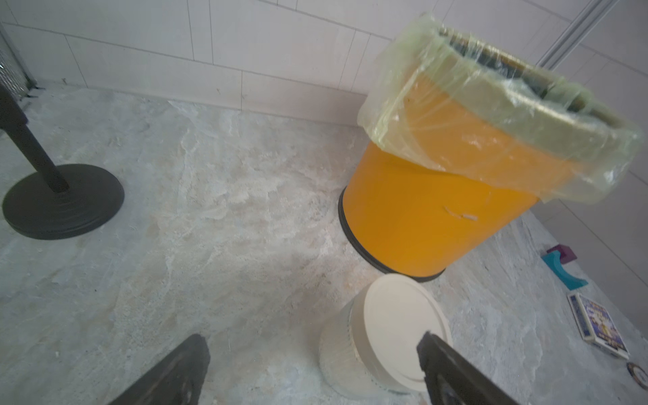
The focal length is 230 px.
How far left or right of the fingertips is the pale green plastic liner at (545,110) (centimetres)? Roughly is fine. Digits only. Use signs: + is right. +20
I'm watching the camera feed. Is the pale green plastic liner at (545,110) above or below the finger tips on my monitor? above
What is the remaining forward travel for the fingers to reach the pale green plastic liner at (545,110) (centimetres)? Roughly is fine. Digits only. 15
